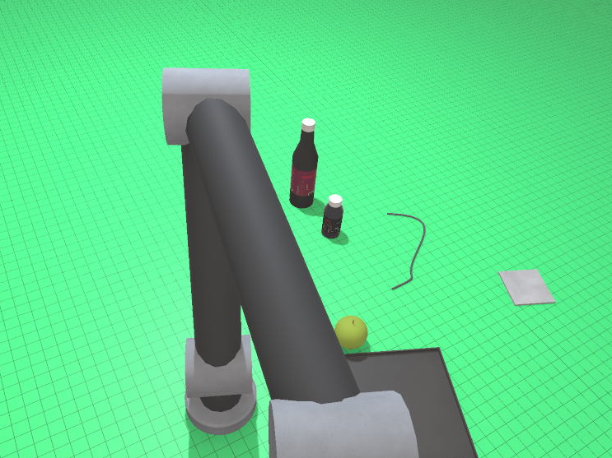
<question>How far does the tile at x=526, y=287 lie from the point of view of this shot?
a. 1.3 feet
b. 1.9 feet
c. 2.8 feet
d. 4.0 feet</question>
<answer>d. 4.0 feet</answer>
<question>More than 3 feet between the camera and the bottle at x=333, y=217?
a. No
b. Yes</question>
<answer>b. Yes</answer>
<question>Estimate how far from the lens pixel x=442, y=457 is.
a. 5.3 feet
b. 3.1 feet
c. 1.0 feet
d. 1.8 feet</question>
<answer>b. 3.1 feet</answer>
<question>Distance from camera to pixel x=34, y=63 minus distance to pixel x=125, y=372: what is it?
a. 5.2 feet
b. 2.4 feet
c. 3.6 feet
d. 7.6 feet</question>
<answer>b. 2.4 feet</answer>
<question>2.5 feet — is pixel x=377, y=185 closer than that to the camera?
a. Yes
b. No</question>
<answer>b. No</answer>
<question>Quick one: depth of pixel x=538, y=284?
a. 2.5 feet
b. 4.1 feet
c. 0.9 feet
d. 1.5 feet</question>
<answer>b. 4.1 feet</answer>
